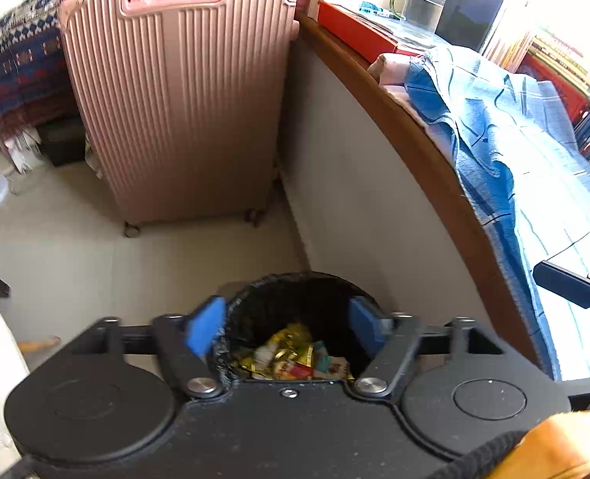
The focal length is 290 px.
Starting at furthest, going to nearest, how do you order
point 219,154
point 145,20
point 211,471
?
point 219,154
point 145,20
point 211,471

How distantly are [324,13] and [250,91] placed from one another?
0.234 metres

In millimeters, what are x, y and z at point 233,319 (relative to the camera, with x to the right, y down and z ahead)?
(-87, 115, 396)

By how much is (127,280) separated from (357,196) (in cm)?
71.8

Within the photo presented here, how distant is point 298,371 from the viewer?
45.3 cm

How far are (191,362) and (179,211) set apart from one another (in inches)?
33.37

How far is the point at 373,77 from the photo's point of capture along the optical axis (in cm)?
33.9

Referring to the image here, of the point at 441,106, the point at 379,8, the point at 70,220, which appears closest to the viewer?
the point at 441,106

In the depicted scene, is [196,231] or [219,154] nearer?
[219,154]

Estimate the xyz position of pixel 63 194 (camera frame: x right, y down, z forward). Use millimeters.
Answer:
(-948, -179, 901)

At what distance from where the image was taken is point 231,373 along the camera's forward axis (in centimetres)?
35.3

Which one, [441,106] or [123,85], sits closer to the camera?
[441,106]

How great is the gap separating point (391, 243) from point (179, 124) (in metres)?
0.511

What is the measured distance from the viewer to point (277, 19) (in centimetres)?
43.2

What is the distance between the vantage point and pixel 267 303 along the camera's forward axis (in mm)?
466

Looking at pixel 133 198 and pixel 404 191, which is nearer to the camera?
pixel 404 191

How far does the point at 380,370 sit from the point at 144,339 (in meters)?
0.075

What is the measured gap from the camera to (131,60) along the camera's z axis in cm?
41.5

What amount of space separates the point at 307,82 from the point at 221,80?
21.4 centimetres

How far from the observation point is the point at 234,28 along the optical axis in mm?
427

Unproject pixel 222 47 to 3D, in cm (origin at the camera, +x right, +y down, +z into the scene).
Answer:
(-13.8, -36.8, 45.5)

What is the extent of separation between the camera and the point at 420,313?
0.380 metres

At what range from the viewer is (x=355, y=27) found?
374mm
